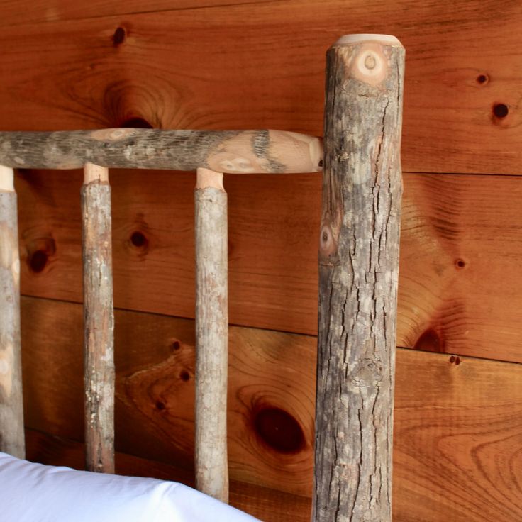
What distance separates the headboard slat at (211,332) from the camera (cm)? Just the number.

151

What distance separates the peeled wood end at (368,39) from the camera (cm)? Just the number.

136

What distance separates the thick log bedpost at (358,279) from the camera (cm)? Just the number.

139

